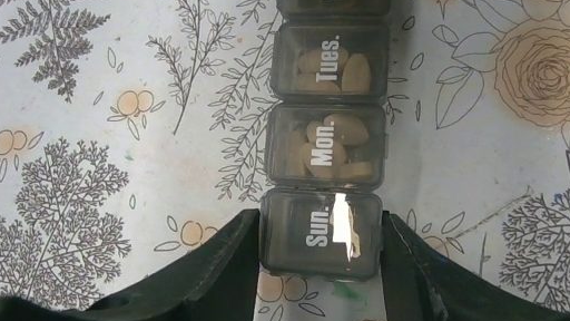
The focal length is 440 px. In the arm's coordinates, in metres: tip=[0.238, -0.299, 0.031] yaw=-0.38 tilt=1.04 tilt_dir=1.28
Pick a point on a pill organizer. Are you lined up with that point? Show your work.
Pill organizer: at (315, 233)
Going straight down, the gripper lands at: (321, 222)
Gap right in the picture ≈ -0.001 m
Gap up in the picture ≈ -0.004 m
Picture right, in the arm's axes = (cos(yaw), sin(yaw)) = (cos(-0.38), sin(-0.38)) = (0.929, -0.371)
Picture up, in the arm's axes = (-sin(yaw), cos(yaw)) = (0.371, 0.929)
Move = gap right · picture right + gap up · picture up = -0.001 · (0.929, -0.371) + (-0.004) · (0.371, 0.929) = (-0.002, -0.003) m
Goal = tip + move = (0.238, -0.299) + (-0.002, -0.003) = (0.236, -0.302) m
Length of the move = √((-0.002)² + (-0.003)²) = 0.004 m
Lined up (within 0.02 m)? 0.004 < 0.02, so yes
